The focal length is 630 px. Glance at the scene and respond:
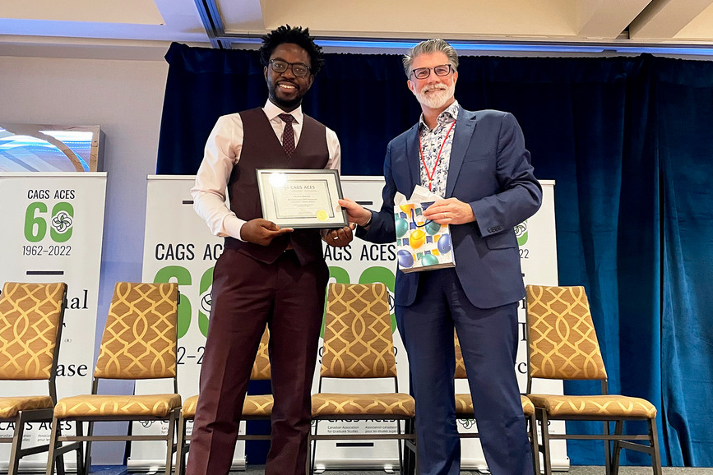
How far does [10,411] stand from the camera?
109 inches

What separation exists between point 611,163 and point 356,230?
9.83 feet

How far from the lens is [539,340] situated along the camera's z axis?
3345 mm

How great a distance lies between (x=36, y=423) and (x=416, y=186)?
3.07 m

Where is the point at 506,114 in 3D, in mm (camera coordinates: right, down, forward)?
(546, -449, 2281)

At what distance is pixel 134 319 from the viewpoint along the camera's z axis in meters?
3.36

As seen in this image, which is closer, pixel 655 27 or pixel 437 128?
pixel 437 128

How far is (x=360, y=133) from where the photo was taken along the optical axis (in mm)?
4739

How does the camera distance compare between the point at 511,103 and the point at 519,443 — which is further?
the point at 511,103

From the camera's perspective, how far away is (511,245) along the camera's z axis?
219 centimetres

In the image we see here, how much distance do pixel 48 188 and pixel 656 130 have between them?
4.35 metres

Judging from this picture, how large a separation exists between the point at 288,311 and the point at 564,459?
8.77 feet

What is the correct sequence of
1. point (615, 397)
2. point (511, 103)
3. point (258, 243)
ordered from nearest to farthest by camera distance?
1. point (258, 243)
2. point (615, 397)
3. point (511, 103)

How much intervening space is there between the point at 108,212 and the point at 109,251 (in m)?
0.30

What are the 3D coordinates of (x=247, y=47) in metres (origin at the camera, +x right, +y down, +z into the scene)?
(-0.84, -1.47, 4.87)

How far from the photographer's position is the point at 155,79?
4.89 metres

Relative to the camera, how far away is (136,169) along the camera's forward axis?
477 cm

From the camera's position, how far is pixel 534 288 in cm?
348

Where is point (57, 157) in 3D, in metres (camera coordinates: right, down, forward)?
(-2.20, -0.59, 4.66)

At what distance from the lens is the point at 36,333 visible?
323 cm

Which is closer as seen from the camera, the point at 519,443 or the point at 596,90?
the point at 519,443

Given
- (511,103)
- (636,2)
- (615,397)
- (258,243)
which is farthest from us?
(511,103)

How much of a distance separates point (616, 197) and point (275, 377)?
342 cm
